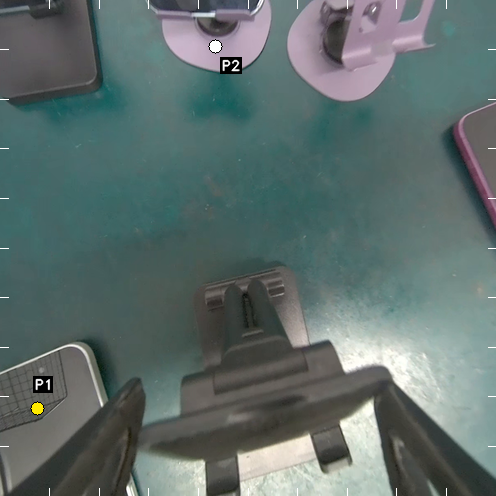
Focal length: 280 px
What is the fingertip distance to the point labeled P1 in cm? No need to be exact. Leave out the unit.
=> 16
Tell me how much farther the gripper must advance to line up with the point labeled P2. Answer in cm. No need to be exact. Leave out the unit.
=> 19
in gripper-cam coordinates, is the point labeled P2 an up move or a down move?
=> up
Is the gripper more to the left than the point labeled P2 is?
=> no
